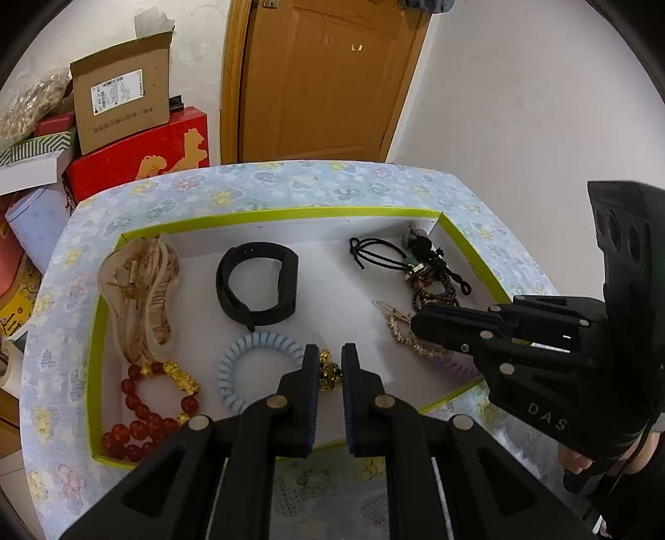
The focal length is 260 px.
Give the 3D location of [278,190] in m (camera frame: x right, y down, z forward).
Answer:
(-0.053, -0.100, 0.253)

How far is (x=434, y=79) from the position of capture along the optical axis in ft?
2.956

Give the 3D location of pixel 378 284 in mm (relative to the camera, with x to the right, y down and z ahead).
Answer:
(37, 0, 192)

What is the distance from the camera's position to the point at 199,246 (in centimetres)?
17.2

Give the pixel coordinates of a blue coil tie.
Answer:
[260,369]

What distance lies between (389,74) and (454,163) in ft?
1.796

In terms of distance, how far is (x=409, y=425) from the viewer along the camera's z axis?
0.066m

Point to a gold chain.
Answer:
(328, 374)

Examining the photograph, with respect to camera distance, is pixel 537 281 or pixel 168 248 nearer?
pixel 168 248

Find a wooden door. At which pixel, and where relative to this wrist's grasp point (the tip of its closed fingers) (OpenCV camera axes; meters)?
(324, 79), offset (-0.015, -0.796, 0.589)

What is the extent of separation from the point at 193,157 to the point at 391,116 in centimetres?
100.1

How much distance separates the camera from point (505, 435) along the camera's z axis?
127mm

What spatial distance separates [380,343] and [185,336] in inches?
4.86

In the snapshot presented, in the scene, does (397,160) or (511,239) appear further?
(397,160)

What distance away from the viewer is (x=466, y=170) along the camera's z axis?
1.039m

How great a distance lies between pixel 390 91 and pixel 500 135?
0.557 metres

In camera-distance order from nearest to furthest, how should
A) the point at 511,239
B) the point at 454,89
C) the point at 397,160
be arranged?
the point at 511,239 → the point at 454,89 → the point at 397,160

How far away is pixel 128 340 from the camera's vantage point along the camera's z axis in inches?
3.93

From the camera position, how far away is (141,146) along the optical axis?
423 mm

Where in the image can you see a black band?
(258, 290)

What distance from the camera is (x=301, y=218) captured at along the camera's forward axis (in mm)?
189
